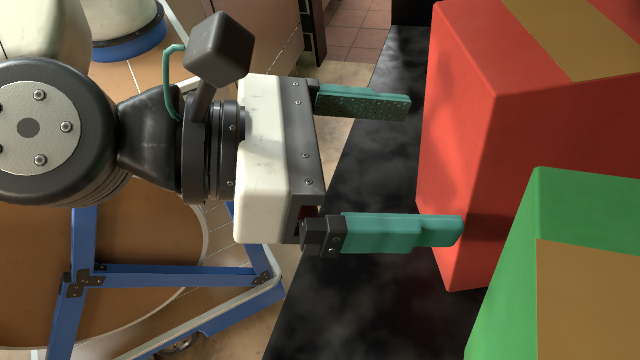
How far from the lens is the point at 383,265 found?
0.373 meters

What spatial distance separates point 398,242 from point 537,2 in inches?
6.47

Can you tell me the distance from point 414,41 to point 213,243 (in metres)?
0.949

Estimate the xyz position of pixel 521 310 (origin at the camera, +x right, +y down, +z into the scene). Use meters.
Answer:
(0.072, 0.047, 0.153)

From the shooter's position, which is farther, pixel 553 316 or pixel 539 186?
pixel 539 186

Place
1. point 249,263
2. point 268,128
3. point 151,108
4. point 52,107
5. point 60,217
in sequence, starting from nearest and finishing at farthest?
point 52,107 < point 151,108 < point 268,128 < point 60,217 < point 249,263

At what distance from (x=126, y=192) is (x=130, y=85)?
23.3cm

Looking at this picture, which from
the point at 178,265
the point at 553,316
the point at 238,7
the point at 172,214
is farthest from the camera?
the point at 238,7

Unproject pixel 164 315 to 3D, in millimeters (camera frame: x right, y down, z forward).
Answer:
(-432, 376, 1186)

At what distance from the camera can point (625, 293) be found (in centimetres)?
13.2

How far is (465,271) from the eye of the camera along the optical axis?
1.067 feet

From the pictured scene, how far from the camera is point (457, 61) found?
24.2cm

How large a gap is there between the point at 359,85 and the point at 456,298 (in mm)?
1786

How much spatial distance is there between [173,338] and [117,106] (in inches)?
42.18

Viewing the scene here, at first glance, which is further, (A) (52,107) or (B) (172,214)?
(B) (172,214)

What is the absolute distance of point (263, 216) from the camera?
234mm

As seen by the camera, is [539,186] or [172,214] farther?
[172,214]

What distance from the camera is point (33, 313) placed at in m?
0.948

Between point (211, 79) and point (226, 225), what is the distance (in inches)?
47.82

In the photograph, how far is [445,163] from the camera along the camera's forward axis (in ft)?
0.973

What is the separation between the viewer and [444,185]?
0.307 meters

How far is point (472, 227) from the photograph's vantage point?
0.282m

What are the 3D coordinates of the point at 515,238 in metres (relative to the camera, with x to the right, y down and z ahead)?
(0.085, 0.026, 0.187)
